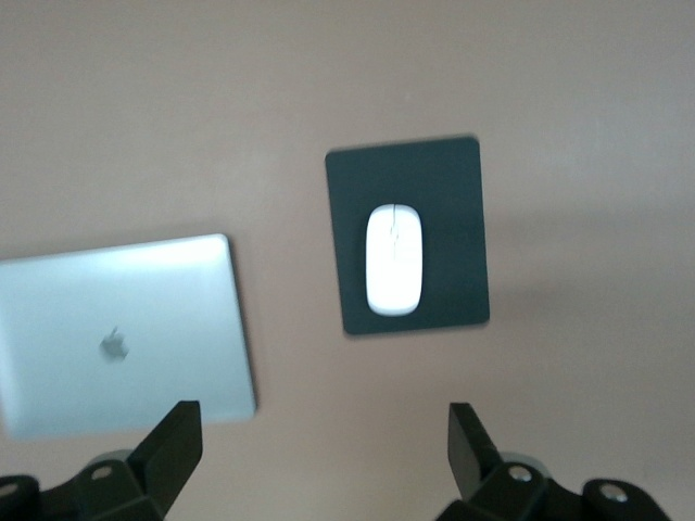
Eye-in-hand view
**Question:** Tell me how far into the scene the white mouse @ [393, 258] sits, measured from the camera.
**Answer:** 43.8cm.

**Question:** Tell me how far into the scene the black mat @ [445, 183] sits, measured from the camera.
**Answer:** 44.8cm.

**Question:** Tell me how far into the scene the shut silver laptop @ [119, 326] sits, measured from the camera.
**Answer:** 47.9cm.

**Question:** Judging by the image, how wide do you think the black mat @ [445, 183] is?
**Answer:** 16.3cm.

